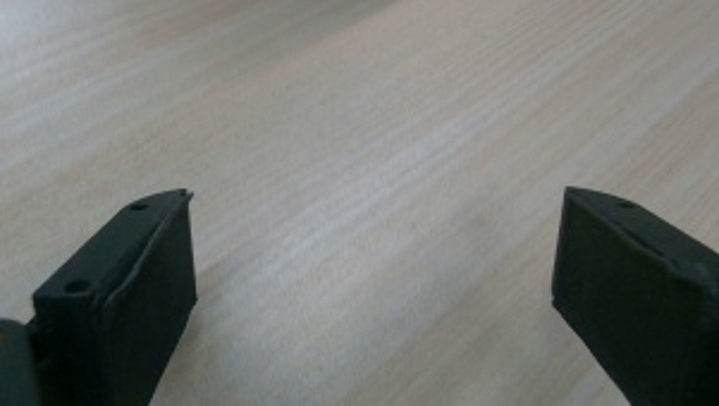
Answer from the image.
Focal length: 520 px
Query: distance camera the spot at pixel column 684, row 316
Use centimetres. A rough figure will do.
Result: 7 cm
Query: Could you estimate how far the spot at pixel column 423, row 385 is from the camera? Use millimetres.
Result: 109 mm
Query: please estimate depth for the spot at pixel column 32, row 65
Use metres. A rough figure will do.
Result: 0.13 m
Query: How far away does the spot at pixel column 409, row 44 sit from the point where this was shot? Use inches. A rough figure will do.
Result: 6 in
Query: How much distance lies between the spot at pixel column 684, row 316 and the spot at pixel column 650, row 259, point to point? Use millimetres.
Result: 9 mm
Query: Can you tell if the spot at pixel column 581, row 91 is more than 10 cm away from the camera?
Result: yes
